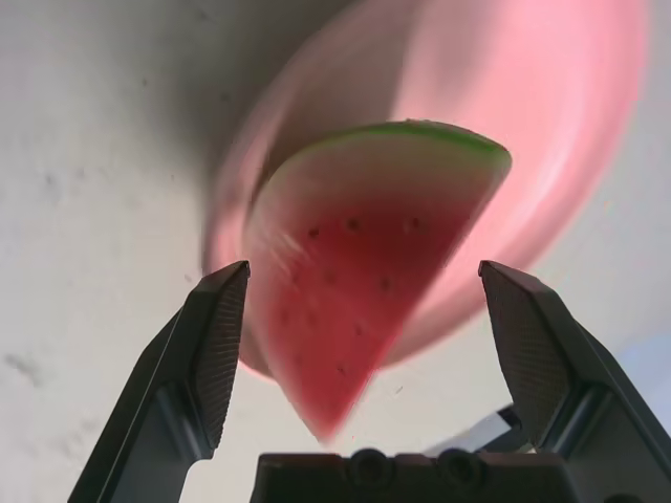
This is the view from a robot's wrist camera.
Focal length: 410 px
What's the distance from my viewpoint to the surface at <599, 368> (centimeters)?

7.8

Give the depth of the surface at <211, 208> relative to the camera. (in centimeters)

14.5

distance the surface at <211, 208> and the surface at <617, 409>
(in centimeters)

12.5

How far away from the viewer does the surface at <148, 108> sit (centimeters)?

11.6

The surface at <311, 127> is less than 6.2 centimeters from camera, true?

no

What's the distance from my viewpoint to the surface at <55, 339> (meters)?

0.148

